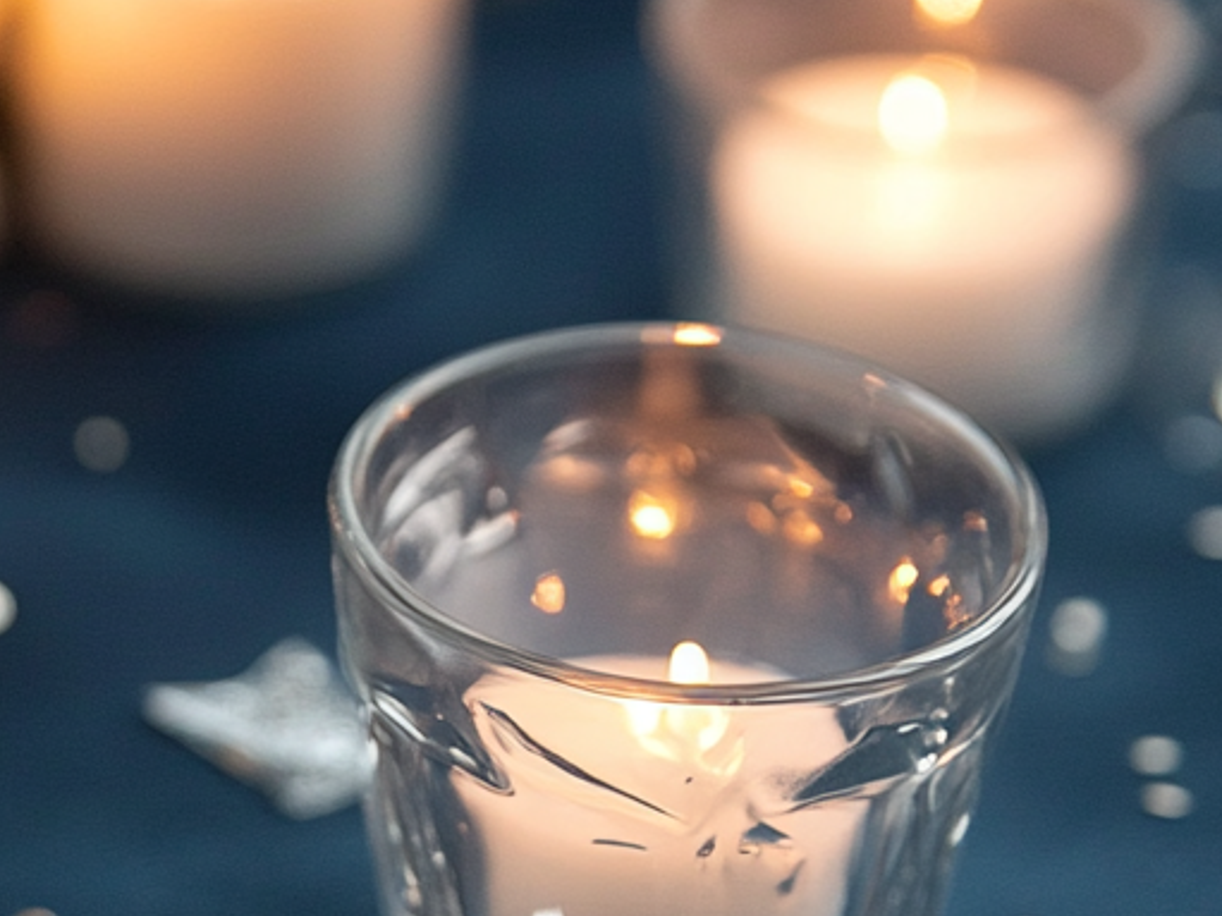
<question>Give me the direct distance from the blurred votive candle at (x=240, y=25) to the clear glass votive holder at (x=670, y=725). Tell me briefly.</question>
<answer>Looks like 16.4 cm.</answer>
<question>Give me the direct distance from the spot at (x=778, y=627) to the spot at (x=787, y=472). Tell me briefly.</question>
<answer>Looks like 1.5 cm.</answer>
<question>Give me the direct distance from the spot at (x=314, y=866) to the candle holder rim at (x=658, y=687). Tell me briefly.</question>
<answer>Looks like 8.1 cm.</answer>
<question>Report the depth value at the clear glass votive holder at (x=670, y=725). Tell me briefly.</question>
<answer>It's roughly 40.1 cm from the lens.</answer>
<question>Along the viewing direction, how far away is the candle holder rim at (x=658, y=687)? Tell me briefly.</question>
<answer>I'd estimate 39.1 cm.</answer>
